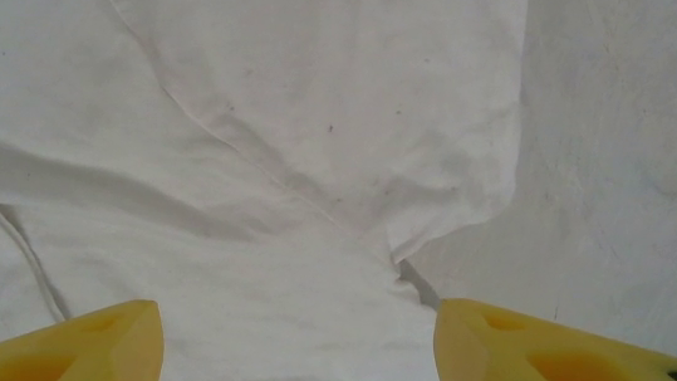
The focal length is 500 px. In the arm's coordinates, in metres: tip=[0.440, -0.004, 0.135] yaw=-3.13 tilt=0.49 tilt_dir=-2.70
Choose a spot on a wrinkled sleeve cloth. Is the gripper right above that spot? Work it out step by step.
Wrinkled sleeve cloth: at (314, 76)
Spot straight below the gripper: (169, 164)
Offset right in the image ≈ 0.061 m
Offset up in the image ≈ 0.030 m
Image right, in the arm's axes = (cos(yaw), sin(yaw)) = (cos(-3.13), sin(-3.13)) = (-1.000, -0.012)
Image up, in the arm's axes = (-sin(yaw), cos(yaw)) = (0.012, -1.000)
Move = offset right × image right + offset up × image up = 0.061 × (-1.000, -0.012) + 0.030 × (0.012, -1.000) = (-0.061, -0.031) m
Target = tip + move = (0.440, -0.004) + (-0.061, -0.031) = (0.379, -0.035) m
Distance to move = √((-0.061)² + (-0.031)²) = 0.068 m
Lined up (within 0.02 m)? 0.068 ≥ 0.02, so no
